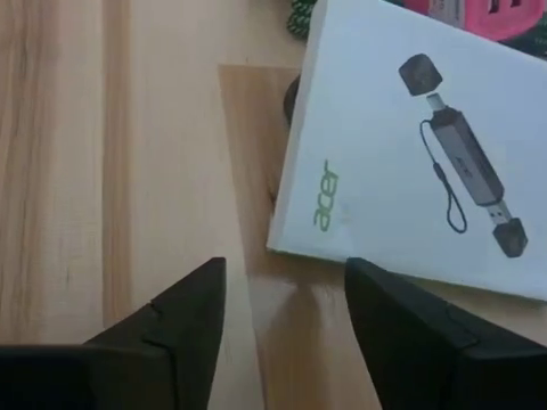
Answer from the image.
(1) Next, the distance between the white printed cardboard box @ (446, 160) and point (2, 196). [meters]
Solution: That's roughly 0.139 m.
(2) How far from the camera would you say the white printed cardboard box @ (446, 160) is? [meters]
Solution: 0.122 m, roughly.
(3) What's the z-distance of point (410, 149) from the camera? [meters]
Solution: Its depth is about 0.118 m.
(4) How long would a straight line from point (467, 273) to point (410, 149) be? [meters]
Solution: Roughly 0.045 m in a straight line.
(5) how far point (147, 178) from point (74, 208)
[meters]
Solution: 0.025 m
